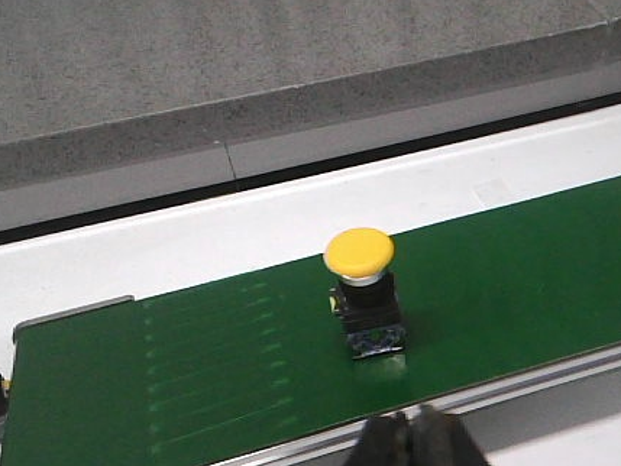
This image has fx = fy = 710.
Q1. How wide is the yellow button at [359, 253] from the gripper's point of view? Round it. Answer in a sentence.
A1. I'd estimate 4 cm.

